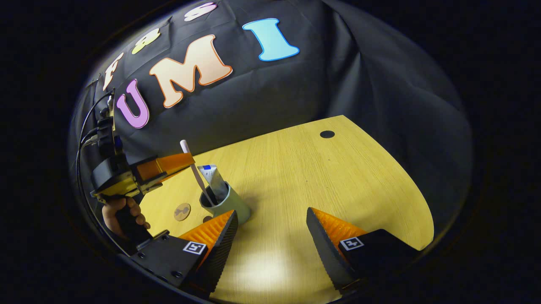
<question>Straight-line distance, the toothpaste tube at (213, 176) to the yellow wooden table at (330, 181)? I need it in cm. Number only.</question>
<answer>25.6</answer>
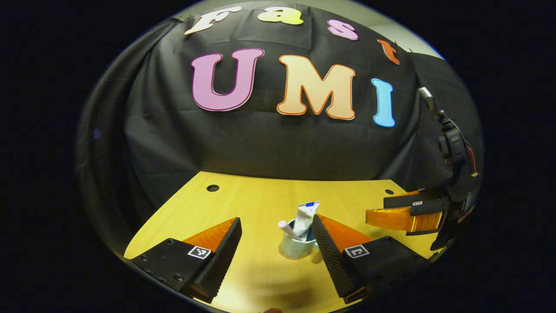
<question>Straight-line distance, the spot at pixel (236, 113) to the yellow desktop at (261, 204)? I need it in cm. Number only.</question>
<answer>40.7</answer>
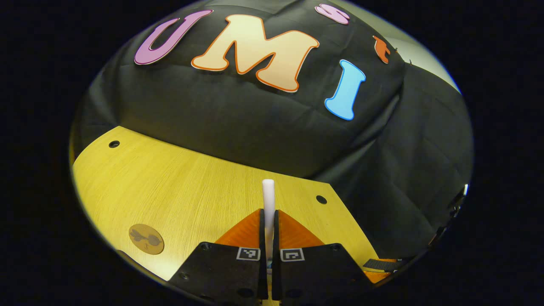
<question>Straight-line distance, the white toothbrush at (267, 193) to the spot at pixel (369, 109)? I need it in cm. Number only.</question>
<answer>69.6</answer>
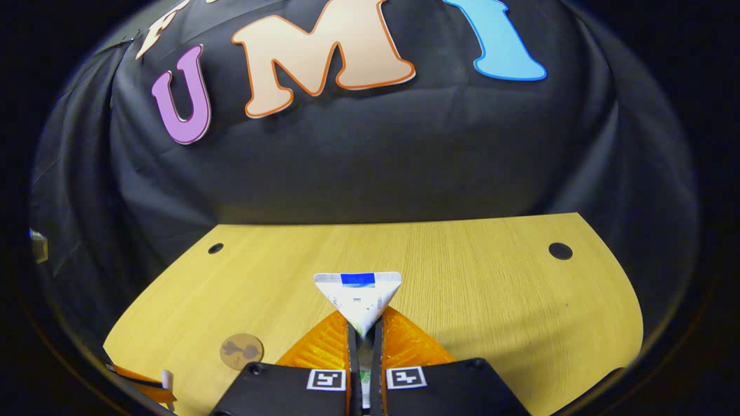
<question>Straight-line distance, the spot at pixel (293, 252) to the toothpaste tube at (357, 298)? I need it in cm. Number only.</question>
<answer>33.8</answer>
